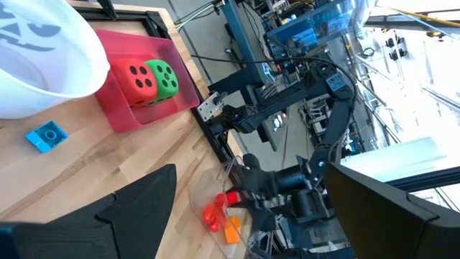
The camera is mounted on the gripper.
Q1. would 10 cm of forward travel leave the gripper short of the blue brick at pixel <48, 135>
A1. yes

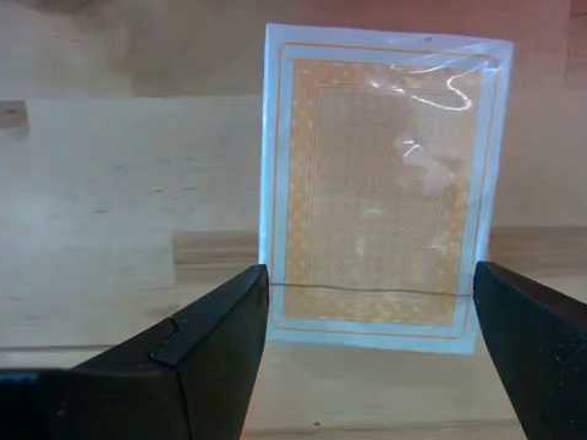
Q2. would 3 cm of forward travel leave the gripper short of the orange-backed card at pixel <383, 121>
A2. no

